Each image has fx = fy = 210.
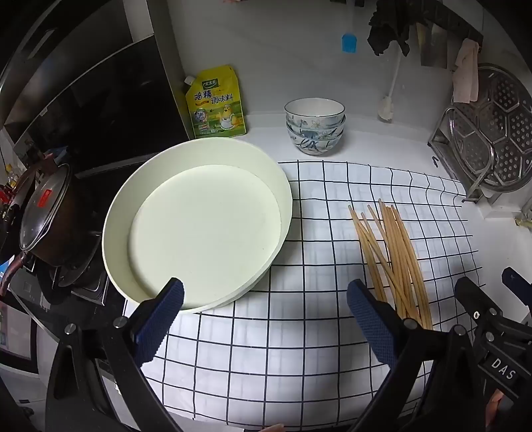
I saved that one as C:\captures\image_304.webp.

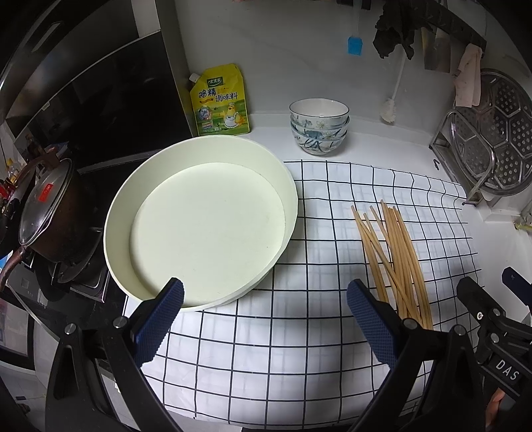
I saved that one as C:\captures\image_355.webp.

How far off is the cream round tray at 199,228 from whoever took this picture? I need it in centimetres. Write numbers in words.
thirty centimetres

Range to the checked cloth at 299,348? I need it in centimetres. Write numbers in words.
twenty-three centimetres

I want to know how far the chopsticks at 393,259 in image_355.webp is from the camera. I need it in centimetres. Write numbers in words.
twenty-eight centimetres

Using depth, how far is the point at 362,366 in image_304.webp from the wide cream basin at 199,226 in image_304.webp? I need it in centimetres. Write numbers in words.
thirty-two centimetres

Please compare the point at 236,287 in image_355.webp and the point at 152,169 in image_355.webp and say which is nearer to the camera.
the point at 236,287 in image_355.webp

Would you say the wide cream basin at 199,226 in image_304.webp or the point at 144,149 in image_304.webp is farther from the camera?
the point at 144,149 in image_304.webp

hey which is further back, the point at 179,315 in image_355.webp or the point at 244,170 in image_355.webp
the point at 244,170 in image_355.webp

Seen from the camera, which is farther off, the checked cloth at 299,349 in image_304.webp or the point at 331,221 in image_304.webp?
the point at 331,221 in image_304.webp

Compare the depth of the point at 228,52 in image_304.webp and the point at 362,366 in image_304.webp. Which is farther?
the point at 228,52 in image_304.webp

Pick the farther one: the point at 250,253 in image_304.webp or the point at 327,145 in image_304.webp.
the point at 327,145 in image_304.webp

